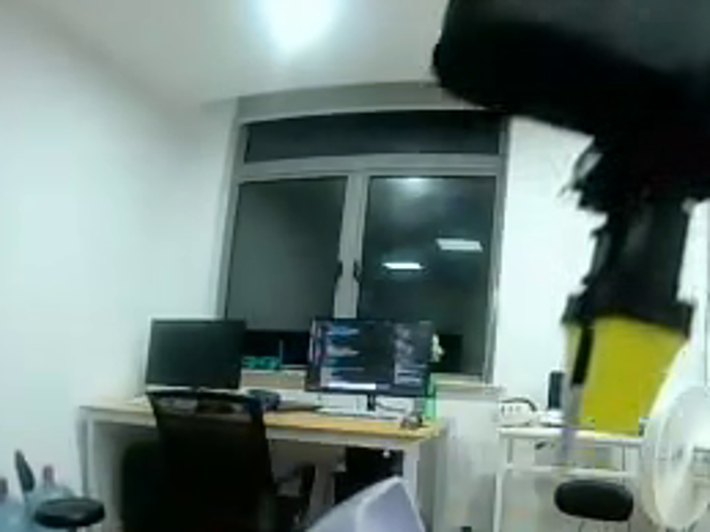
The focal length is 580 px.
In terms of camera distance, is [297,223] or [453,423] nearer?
[453,423]

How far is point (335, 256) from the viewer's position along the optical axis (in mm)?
3335

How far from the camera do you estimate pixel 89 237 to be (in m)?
2.683

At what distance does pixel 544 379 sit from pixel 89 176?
250.7 cm

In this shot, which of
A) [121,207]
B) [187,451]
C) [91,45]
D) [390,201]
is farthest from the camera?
[390,201]

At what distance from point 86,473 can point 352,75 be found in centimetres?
245.0

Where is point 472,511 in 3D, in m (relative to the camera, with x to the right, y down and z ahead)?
(0.520, 1.107, 2.403)

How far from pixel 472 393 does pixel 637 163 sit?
8.207ft

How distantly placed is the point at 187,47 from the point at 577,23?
118.72 inches

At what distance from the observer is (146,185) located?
309.5cm

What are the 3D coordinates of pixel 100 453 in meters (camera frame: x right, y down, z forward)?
(-1.334, 0.839, 2.631)

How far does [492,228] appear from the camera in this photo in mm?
3042

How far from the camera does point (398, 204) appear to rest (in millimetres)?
3266

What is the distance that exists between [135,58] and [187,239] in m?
1.148

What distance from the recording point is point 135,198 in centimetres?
301.0

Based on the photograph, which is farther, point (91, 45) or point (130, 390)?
point (130, 390)

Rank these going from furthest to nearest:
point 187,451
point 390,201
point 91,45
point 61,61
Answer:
point 390,201, point 91,45, point 61,61, point 187,451

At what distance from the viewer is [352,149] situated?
3430mm

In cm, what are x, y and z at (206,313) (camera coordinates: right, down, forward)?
(-92.0, 25.6, 351.3)

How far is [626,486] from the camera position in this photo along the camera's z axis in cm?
187.7

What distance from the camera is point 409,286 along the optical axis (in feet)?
10.342

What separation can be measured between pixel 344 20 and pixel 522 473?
2.203m

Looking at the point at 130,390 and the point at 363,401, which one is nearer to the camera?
the point at 363,401
